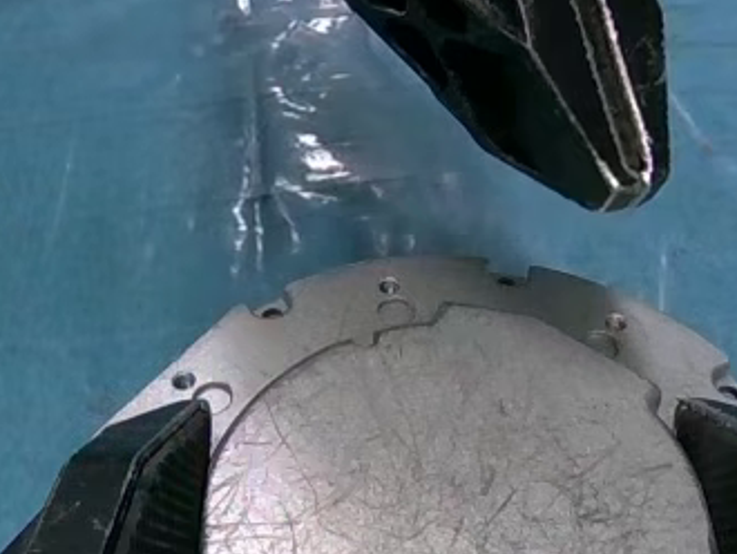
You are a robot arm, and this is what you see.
The image puts the surface at column 512, row 36 at a depth of 9 cm.
The depth of the surface at column 633, row 360 is 11 cm.
The depth of the surface at column 275, row 371 is 10 cm.
